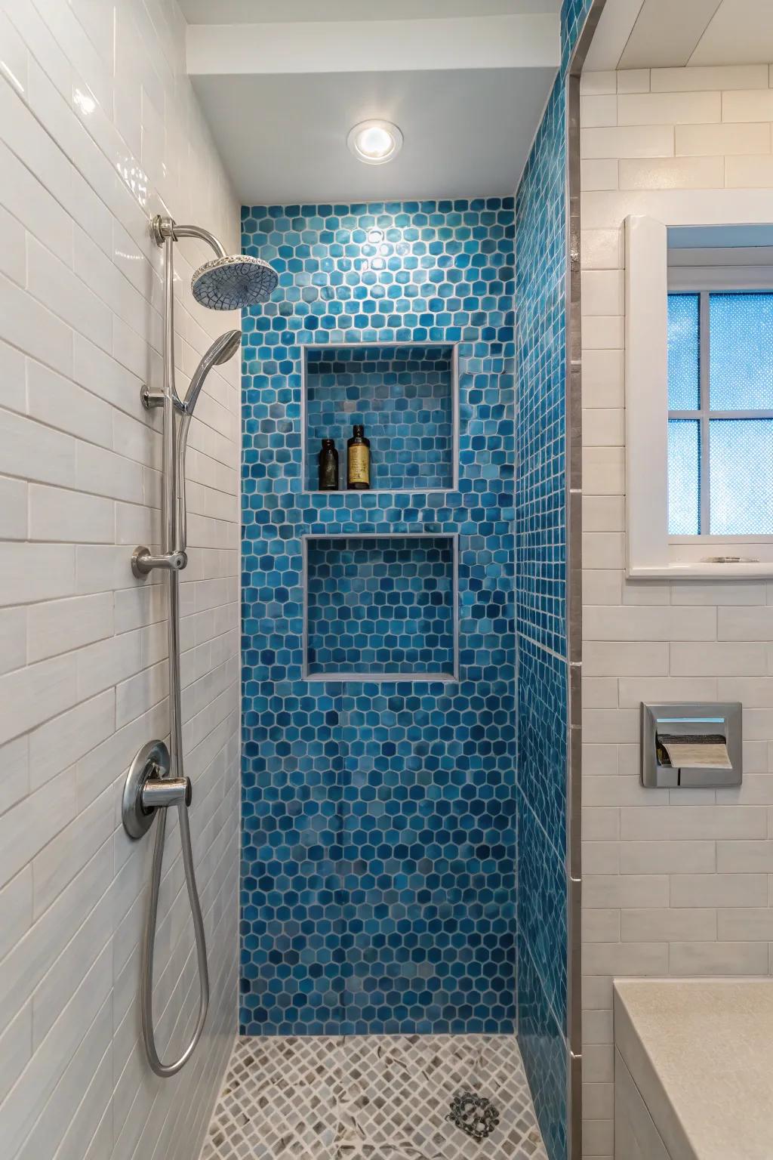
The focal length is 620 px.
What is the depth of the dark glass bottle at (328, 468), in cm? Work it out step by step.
Edge pixels: (328, 438), (328, 491)
True size ≈ 16.2 cm
Size in pixels = 491 - 438 = 53 px
Distance = focal length * true size / size in pixels = 620 * 16.2 / 53 = 189.5 cm
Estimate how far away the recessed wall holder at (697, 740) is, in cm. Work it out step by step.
Edge pixels: (640, 745), (742, 745)
True size ≈ 20.7 cm
Size in pixels = 742 - 640 = 102 px
Distance = focal length * true size / size in pixels = 620 * 20.7 / 102 = 125.8 cm
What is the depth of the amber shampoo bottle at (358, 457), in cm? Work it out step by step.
Edge pixels: (358, 424), (358, 490)
True size ≈ 19.9 cm
Size in pixels = 490 - 424 = 66 px
Distance = focal length * true size / size in pixels = 620 * 19.9 / 66 = 186.9 cm
